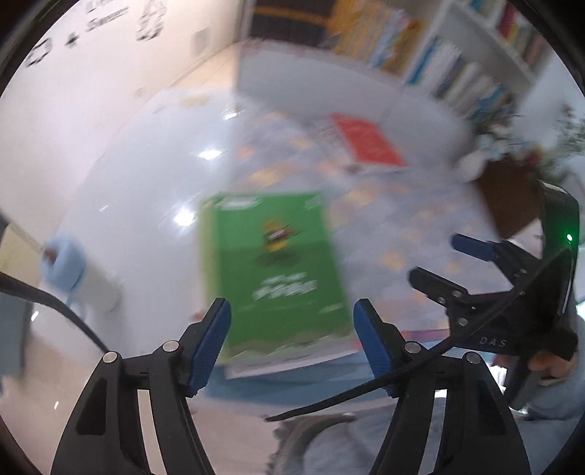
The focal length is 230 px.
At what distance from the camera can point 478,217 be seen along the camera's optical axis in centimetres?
55.5

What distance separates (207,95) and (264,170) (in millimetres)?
392

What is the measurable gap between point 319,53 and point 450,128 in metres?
0.53

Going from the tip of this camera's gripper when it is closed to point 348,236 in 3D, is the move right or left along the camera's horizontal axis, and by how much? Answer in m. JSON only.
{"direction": "right", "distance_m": 0.108}

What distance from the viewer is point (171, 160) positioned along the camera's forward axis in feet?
1.29

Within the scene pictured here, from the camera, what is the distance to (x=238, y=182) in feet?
1.30

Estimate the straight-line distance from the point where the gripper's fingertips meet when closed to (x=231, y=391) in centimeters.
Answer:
20.8

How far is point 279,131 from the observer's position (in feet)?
1.66

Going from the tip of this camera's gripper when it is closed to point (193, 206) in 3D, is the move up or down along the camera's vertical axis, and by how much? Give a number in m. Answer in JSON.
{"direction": "up", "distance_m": 0.096}

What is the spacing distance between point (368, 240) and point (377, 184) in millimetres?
175

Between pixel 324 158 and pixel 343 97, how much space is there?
0.977 feet

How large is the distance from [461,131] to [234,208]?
33.28 inches

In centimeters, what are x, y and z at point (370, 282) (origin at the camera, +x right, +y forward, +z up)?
(13.7, 36.0, -6.7)

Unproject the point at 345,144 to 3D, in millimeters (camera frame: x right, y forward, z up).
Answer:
(144, 527, 253)

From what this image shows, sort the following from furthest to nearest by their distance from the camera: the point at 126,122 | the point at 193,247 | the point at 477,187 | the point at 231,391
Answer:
1. the point at 477,187
2. the point at 126,122
3. the point at 193,247
4. the point at 231,391

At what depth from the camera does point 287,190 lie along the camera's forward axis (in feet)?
1.35

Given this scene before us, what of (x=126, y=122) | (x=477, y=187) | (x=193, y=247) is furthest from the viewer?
(x=477, y=187)

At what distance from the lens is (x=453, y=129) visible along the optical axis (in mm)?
583

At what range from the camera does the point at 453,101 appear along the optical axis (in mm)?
514

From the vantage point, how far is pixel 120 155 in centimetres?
37.2

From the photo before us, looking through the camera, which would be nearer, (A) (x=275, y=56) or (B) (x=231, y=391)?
(B) (x=231, y=391)

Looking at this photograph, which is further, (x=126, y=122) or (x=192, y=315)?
(x=126, y=122)

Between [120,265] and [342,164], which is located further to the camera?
[342,164]

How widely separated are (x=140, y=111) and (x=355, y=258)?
0.69 metres

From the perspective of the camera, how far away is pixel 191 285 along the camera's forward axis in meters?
0.29

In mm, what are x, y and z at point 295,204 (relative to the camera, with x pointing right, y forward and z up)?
(12, 387, 67)

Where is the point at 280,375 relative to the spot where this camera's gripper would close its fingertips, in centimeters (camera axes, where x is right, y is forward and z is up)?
(-1.2, 13.7, -14.6)
